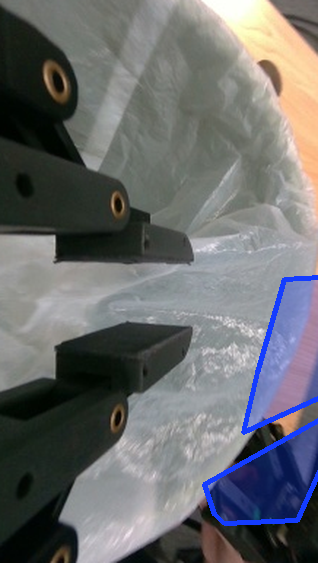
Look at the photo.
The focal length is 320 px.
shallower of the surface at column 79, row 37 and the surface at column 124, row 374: surface at column 124, row 374
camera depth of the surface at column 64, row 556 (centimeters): 6.2
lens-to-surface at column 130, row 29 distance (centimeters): 12.2
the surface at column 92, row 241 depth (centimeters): 7.9
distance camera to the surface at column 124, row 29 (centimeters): 12.2
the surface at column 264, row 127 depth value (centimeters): 14.4
